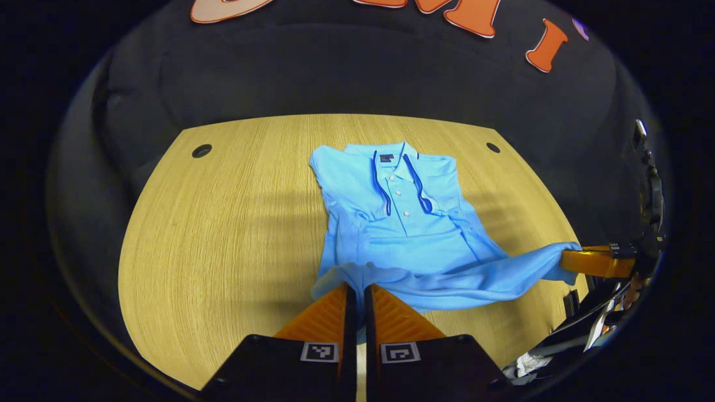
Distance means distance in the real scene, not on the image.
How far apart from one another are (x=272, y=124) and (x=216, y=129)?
0.180 metres

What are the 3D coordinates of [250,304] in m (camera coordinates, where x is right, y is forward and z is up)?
(-0.146, 0.224, -0.160)

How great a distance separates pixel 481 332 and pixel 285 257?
331 millimetres

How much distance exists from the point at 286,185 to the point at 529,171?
71.9 cm

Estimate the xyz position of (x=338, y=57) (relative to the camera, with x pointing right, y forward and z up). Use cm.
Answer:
(-4.5, 36.6, 37.1)

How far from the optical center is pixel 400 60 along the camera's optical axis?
383 millimetres

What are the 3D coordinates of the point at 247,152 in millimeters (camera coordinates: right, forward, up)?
(-250, 417, 124)

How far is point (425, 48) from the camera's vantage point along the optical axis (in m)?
0.347

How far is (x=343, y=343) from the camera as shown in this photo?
0.236 feet

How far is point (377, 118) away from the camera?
560 millimetres

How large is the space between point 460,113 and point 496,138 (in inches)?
7.93

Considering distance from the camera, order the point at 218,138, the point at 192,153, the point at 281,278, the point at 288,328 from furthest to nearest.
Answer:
1. the point at 218,138
2. the point at 192,153
3. the point at 281,278
4. the point at 288,328

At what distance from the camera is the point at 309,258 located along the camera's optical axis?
28.3cm

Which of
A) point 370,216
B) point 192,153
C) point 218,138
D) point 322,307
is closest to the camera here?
point 322,307

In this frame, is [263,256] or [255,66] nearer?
[263,256]

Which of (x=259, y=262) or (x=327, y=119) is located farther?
(x=327, y=119)

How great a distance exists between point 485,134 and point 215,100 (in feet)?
2.831

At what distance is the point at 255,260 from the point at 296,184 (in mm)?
173

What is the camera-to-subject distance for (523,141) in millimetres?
620

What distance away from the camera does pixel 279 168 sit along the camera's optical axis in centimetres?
39.4

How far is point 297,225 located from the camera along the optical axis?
1.036ft

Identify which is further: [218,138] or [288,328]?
[218,138]

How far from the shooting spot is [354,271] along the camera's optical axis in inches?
6.28
